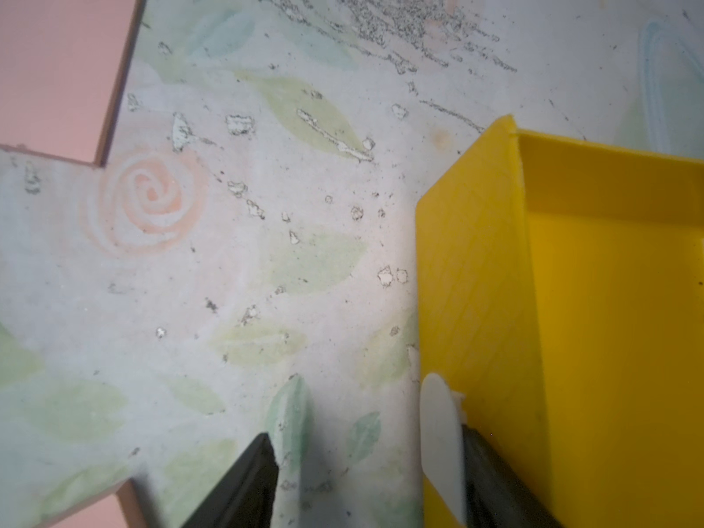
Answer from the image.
how much further is the point at x=667, y=220 than the point at x=102, y=427 from the cam
Give it in cm. -> 5.9 cm
What distance is the point at x=385, y=184 from the camera at in cm? -> 14.9 cm
Can you tell me whether the point at x=549, y=497 or the point at x=86, y=388 is closer to the camera? -> the point at x=549, y=497
Let me know the depth of the point at x=374, y=265. Give it in cm. -> 14.2 cm
What's the depth of the point at x=515, y=30 in this frame in cm? -> 18.3 cm
how far apart the point at x=374, y=265 and the point at x=667, y=220
Give it in cm. -> 17.7 cm
